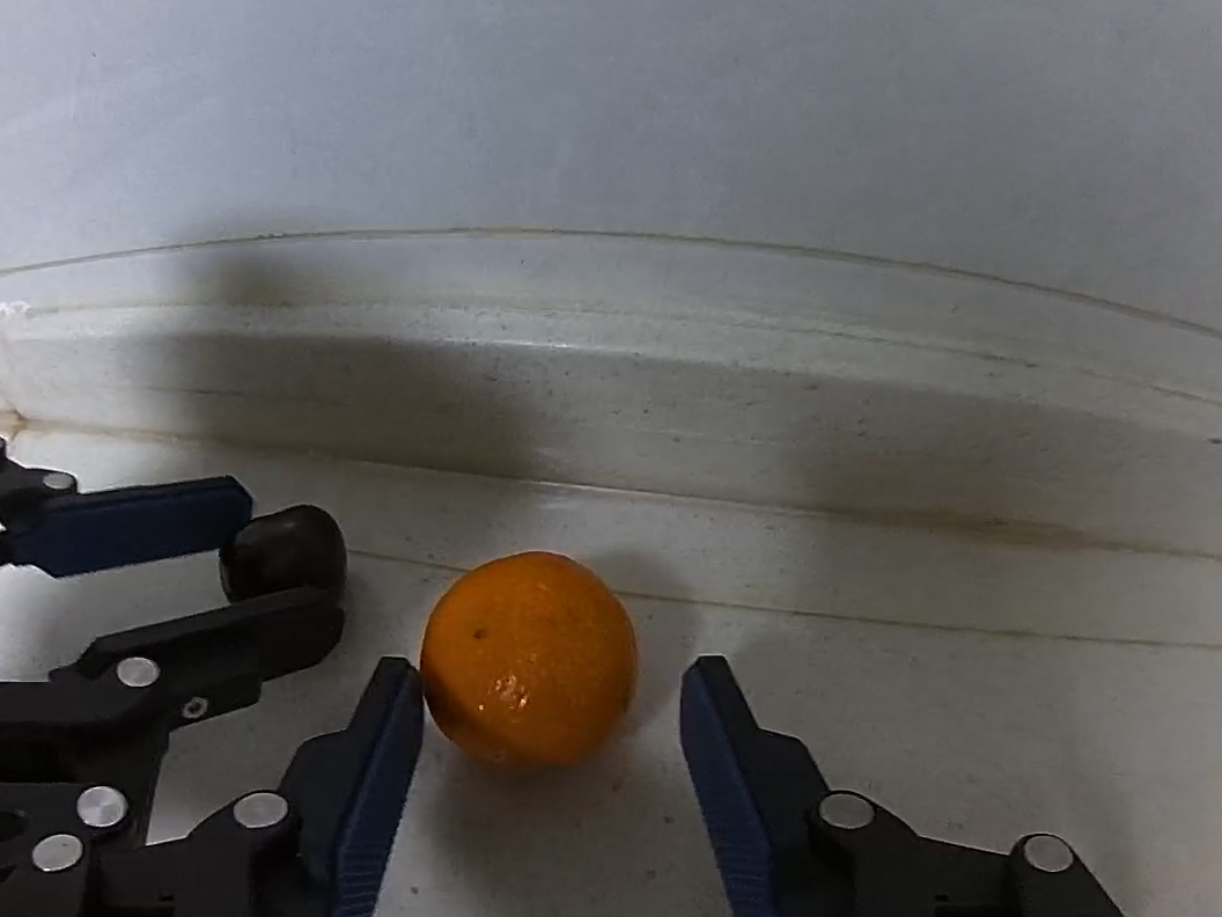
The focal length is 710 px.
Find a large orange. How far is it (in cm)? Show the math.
Position in the image: (530, 650)
Opposite edges: (421, 658), (635, 658)
Apparent span = 635 - 421 = 214 px
True span ≈ 3.3 cm
Distance = focal length × true span / apparent span = 710 × 3.3 / 214 = 10.9 cm
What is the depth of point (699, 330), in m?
0.130
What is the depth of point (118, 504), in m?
0.121
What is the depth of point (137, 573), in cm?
16.6
